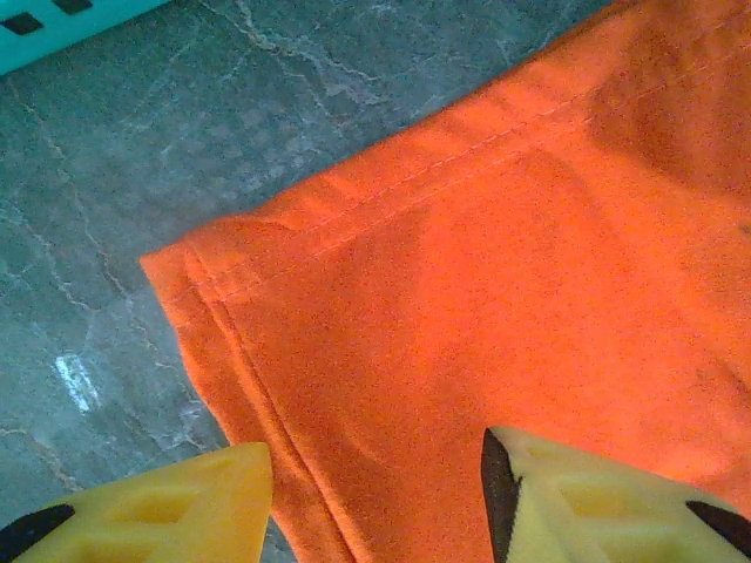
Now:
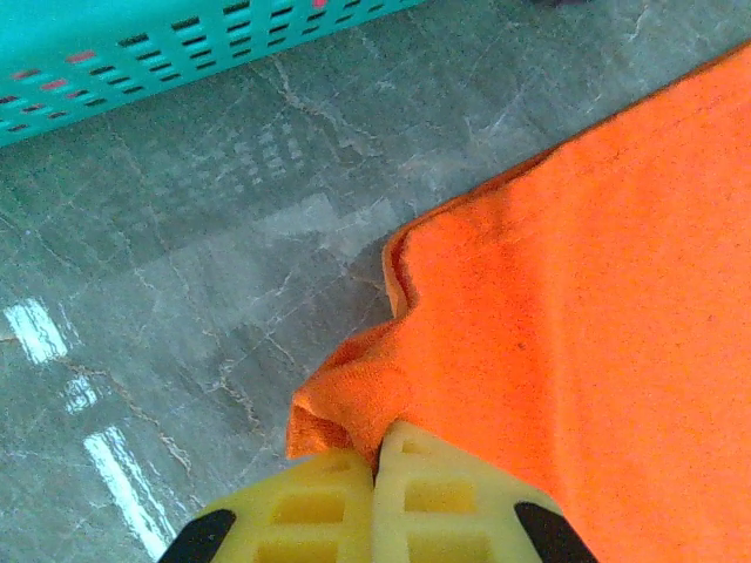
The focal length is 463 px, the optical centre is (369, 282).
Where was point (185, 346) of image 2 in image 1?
[133, 385]
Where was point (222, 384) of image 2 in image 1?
[186, 436]
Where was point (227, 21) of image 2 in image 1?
out of view
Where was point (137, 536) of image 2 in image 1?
out of view
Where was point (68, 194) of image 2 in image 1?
out of view
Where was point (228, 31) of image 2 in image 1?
out of view
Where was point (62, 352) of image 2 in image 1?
out of view
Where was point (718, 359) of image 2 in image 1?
out of view
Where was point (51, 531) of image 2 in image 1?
out of view
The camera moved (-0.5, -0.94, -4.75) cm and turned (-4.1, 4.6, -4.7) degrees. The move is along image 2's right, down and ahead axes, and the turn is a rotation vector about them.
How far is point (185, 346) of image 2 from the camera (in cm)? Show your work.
Match in image 1: (133, 385)
Lens distortion: small
With the camera's turn undone = (133, 385) rotated by (4.1, -4.6, 4.7) degrees = (81, 333)
Shift in x = 81 - 185 = -104 px
Pixels from centre = 81 - 369 = -288 px
Depth = (focal length * move right - pixels from centre * move ahead) / shift = (463 * (-0.5) - (-288) * (-4.75)) / (-104) = (-231.5 - 1368) / (-104) = -1599.5 / (-104) = 15.4 cm
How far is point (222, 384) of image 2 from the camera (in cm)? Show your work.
Match in image 1: (186, 436)
Lens distortion: small
With the camera's turn undone = (186, 436) rotated by (4.1, -4.6, 4.7) degrees = (135, 388)
Shift in x = 135 - 222 = -87 px
Pixels from centre = 135 - 369 = -234 px
Depth = (focal length * move right - pixels from centre * move ahead) / shift = (463 * (-0.5) - (-234) * (-4.75)) / (-87) = (-231.5 - 1111.5) / (-87) = -1343 / (-87) = 15.4 cm
